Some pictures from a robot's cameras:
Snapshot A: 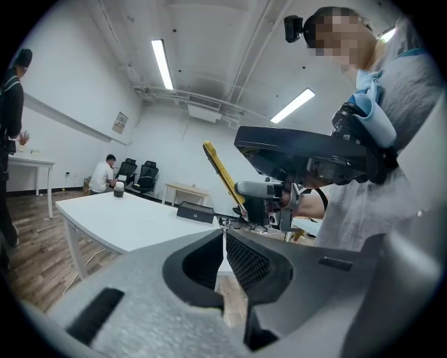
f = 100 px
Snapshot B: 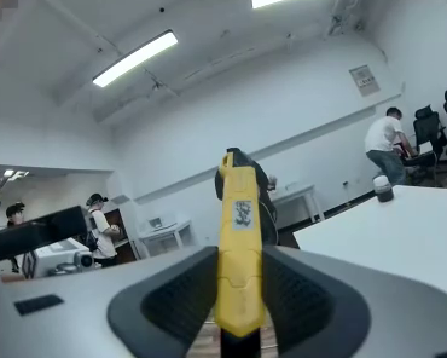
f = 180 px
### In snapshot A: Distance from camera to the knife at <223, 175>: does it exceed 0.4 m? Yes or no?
No.

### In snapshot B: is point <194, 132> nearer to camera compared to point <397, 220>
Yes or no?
No.

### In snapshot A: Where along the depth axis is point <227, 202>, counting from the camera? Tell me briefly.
Looking through the camera, point <227, 202> is about 3.35 m away.

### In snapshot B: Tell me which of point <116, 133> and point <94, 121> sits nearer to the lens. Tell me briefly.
Of point <116, 133> and point <94, 121>, the one in front from the camera's view is point <94, 121>.

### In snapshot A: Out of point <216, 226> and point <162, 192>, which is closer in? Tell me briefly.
Of point <162, 192> and point <216, 226>, the one nearer the lens is point <216, 226>.

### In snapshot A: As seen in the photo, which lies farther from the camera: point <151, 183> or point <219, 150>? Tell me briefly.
When point <151, 183> and point <219, 150> are compared by camera distance, the farther is point <219, 150>.

